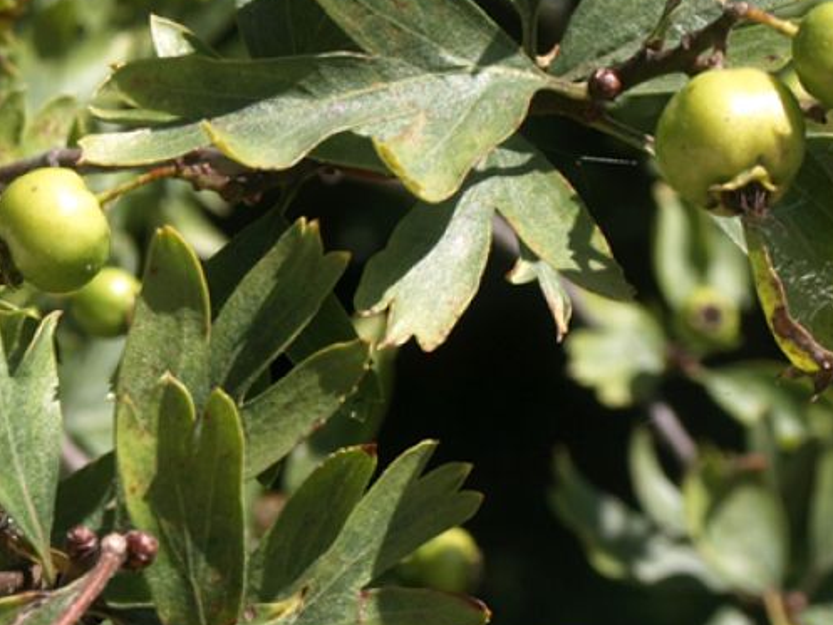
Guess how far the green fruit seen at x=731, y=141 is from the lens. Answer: 237 mm.
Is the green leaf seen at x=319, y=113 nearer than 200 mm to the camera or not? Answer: No.
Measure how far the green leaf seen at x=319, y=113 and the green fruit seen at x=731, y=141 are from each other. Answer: 35 mm.
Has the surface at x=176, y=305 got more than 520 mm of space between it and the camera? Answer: No.
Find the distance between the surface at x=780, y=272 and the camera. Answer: 247 mm.
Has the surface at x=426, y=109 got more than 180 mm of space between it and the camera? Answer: Yes.
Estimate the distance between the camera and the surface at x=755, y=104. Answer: 237 mm.
